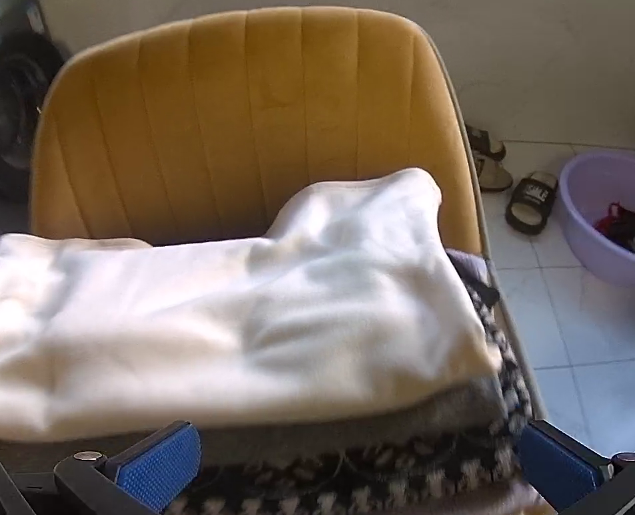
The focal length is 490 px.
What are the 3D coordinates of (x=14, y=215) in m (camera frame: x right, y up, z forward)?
(-0.822, 0.131, 1.174)

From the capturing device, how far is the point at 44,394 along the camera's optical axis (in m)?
0.27

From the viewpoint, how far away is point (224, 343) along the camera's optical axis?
0.908 feet

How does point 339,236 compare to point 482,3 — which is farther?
point 482,3

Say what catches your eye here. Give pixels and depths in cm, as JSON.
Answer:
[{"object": "black-and-white houndstooth knit", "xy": [356, 482], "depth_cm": 26.7}]

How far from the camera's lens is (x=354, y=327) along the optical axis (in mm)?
262

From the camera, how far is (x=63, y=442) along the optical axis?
0.847 feet

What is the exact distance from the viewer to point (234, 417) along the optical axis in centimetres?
24.8

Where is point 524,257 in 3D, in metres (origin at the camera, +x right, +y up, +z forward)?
(0.552, 0.006, 1.258)

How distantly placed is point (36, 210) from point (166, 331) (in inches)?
11.75

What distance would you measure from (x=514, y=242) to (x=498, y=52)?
0.60 m

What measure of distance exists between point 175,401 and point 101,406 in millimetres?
46

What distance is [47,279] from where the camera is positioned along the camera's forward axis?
372mm

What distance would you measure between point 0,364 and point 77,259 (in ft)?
0.39

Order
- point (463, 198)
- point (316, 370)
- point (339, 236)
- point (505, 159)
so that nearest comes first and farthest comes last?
point (316, 370), point (339, 236), point (463, 198), point (505, 159)

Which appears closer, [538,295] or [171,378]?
[171,378]

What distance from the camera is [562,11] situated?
4.078ft

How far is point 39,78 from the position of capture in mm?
1236
